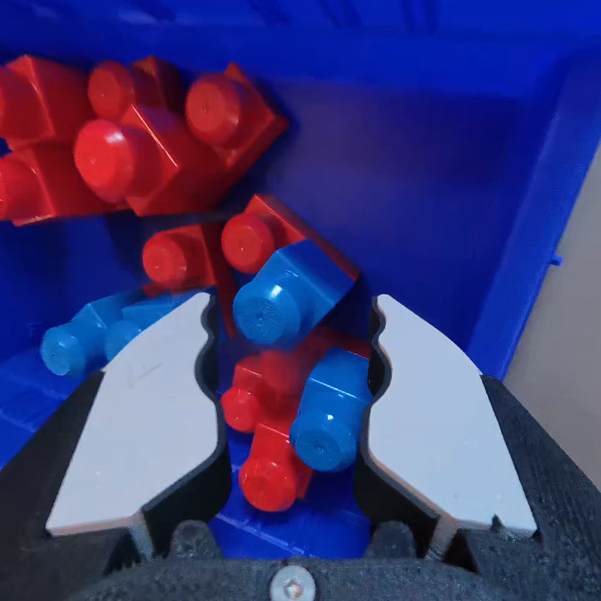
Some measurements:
* **the spot at pixel <558, 423> range from camera:** 186 mm
* **sensor-to-spot at pixel <384, 280> distance:** 196 mm
* **camera depth of the spot at pixel <394, 475>:** 67 mm
* **direct distance the spot at pixel <99, 10>–the spot at pixel <552, 174>:** 172 mm
